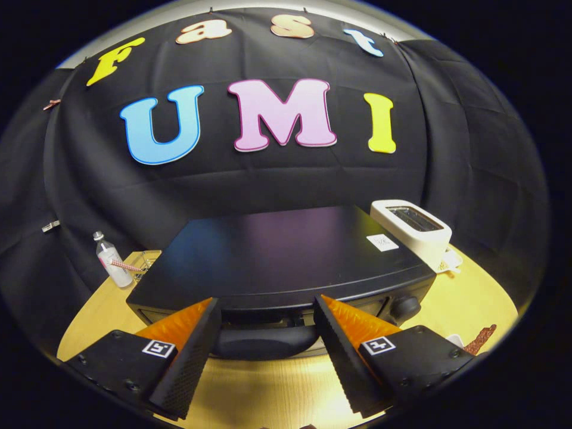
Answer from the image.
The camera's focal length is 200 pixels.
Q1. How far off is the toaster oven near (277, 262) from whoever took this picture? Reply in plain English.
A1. From where the picture was taken, the toaster oven near (277, 262) is about 20.5 centimeters away.

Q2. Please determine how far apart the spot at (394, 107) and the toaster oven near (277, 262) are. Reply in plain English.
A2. The straight-line distance between the spot at (394, 107) and the toaster oven near (277, 262) is 94.1 centimeters.

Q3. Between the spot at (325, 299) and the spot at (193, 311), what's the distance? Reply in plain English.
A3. The real-world distance between the spot at (325, 299) and the spot at (193, 311) is approximately 10.0 centimeters.

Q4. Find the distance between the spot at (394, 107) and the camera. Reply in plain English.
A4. Seen from the camera, the spot at (394, 107) lies at a depth of 66.4 centimeters.

